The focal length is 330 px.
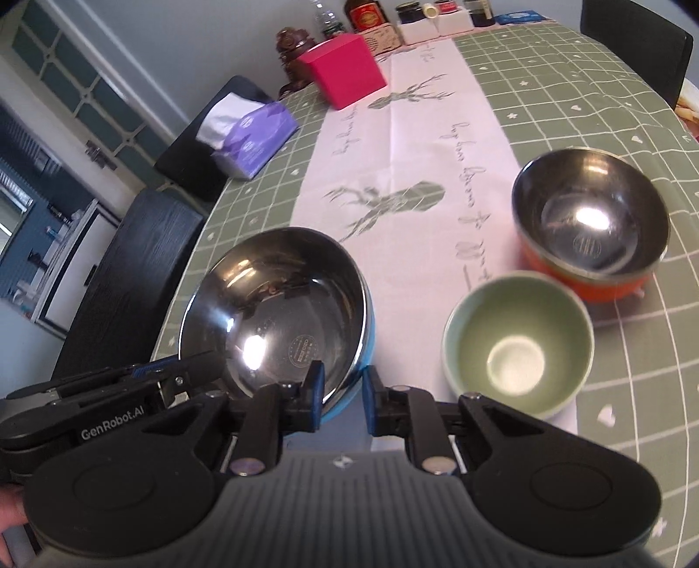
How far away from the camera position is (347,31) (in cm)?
68.0

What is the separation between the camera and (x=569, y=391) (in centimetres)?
15.1

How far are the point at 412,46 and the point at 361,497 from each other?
88.3cm

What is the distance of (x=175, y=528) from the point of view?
36 millimetres

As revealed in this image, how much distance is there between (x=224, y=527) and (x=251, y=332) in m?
0.17

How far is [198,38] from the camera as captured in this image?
0.72 metres

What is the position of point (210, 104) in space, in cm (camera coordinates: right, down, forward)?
(-35.3, -50.3, 70.6)

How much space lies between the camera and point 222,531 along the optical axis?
1.49 inches

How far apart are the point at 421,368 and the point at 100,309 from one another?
48.5cm

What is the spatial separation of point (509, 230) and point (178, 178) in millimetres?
605

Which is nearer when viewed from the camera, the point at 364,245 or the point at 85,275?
the point at 364,245

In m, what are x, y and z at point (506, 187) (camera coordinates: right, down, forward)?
(0.168, -0.112, 0.299)

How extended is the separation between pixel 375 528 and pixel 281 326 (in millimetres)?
171

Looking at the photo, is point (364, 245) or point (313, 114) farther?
point (313, 114)

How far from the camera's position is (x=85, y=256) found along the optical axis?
1395 millimetres

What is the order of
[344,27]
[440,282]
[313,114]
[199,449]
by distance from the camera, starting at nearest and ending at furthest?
1. [199,449]
2. [440,282]
3. [313,114]
4. [344,27]

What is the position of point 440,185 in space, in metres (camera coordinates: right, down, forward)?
(0.107, -0.122, 0.342)

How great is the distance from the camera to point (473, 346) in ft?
0.71

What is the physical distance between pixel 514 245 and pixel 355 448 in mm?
221

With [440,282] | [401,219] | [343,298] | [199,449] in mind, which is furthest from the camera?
[401,219]

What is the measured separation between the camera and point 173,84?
0.88 meters

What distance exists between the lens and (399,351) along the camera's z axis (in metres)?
0.27

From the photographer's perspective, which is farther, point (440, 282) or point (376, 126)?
point (376, 126)
